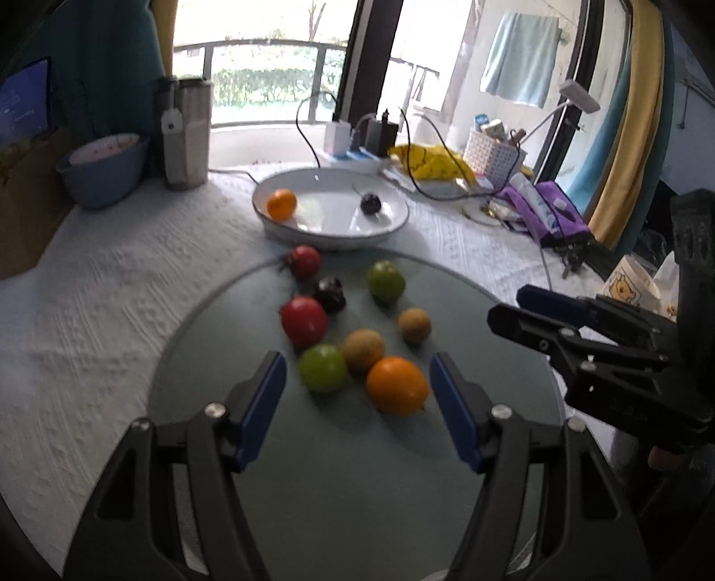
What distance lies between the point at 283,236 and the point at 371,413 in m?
0.17

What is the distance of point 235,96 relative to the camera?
136.1cm

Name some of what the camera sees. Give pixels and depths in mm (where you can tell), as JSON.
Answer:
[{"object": "white plate", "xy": [393, 224]}, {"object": "cherry", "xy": [370, 204], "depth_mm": 309}, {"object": "round glass mat", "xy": [358, 492]}]

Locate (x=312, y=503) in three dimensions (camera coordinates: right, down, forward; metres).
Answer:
(-0.022, 0.112, 0.110)

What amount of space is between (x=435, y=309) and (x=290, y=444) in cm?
16.0

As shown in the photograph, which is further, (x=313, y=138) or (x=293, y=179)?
(x=313, y=138)

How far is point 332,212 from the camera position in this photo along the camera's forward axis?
0.31 meters

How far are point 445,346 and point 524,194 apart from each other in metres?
0.35

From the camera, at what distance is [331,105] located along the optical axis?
1.65 m

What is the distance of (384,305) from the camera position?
0.22 meters

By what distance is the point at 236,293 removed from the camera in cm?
20.5

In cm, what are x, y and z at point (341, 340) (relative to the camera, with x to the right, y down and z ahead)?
(-1.0, 3.7, 19.1)

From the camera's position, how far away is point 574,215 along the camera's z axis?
411mm

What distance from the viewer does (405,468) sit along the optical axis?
0.431 ft

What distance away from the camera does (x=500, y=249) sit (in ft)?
1.10

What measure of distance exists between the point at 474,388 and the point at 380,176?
0.42 metres

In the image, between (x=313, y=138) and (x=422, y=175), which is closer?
(x=422, y=175)

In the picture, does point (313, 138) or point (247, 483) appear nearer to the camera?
point (247, 483)
